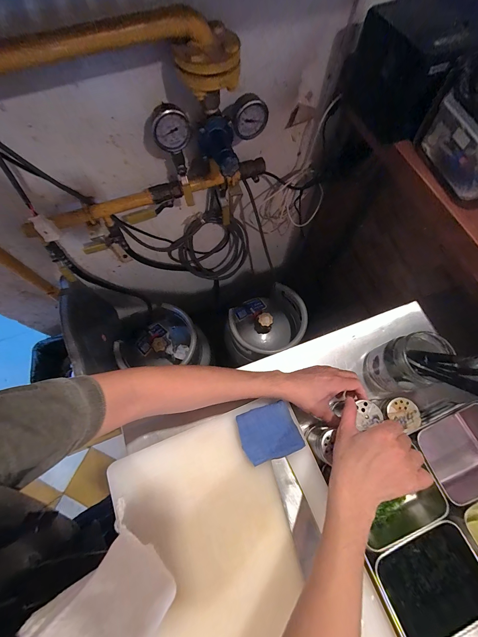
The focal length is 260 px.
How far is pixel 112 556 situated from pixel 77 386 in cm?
15.9

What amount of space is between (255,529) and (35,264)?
2.375 ft

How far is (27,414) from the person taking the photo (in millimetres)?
224

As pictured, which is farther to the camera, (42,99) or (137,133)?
(137,133)

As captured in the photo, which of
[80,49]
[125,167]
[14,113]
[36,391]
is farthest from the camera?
[125,167]

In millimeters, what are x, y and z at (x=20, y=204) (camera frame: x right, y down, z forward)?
(-438, -228, 519)

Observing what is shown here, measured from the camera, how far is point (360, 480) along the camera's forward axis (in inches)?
11.54

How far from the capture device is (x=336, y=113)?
551 millimetres

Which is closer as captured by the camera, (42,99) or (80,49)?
(80,49)

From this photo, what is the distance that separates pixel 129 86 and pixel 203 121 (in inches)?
5.22

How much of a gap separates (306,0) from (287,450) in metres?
0.697

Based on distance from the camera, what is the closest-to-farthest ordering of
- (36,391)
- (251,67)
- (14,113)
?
(36,391)
(14,113)
(251,67)

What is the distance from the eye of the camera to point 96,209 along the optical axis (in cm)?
51.8

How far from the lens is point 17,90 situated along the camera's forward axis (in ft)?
1.182

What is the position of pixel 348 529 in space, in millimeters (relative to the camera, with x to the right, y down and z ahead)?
(115, 221, 271)

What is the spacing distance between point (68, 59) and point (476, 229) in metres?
0.628

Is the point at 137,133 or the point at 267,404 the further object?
the point at 137,133

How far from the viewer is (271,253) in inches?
41.94

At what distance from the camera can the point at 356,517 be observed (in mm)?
278

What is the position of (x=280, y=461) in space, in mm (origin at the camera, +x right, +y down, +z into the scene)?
(64, 220, 398)

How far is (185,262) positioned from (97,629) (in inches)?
31.02

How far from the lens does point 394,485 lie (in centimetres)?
29.0

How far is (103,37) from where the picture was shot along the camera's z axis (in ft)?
1.019
